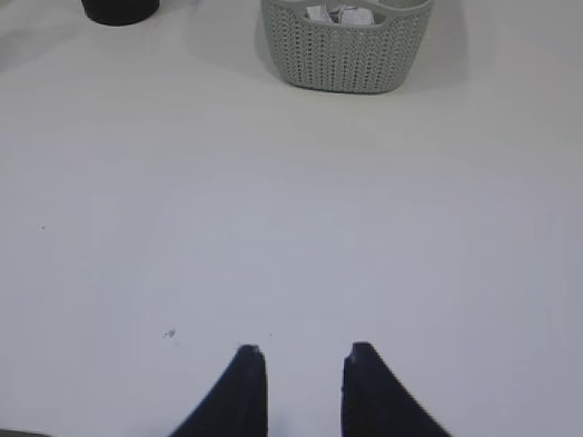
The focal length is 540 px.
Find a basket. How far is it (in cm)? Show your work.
Location: (325, 56)
Opposite edges: (269, 46), (418, 46)
Size in the image = 418 − 269 = 149 px
Real size ≈ 13.1 cm
Distance from the camera = focal length × real size ÷ size in the image = 540 × 13.1 ÷ 149 = 47.5 cm
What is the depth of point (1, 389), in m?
0.336
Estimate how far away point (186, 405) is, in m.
0.332
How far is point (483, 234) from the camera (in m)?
0.414
